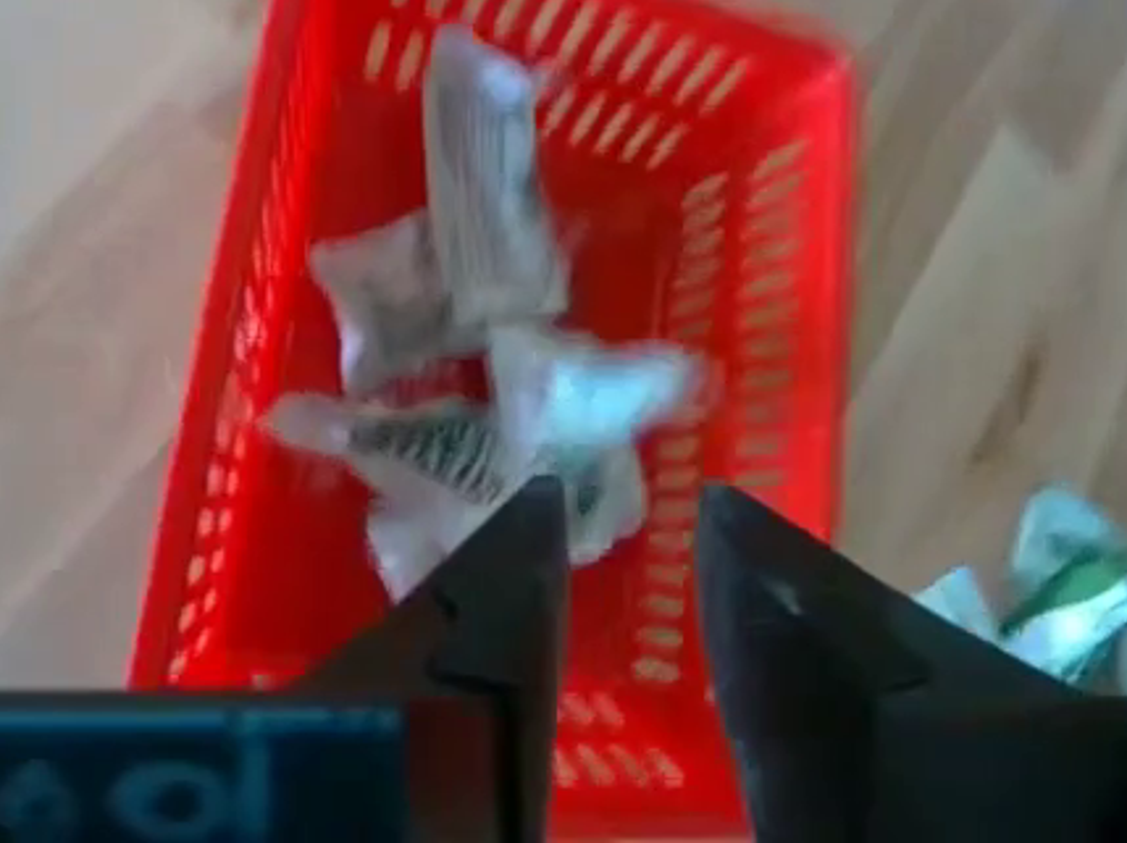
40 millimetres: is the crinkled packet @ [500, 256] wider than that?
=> No.
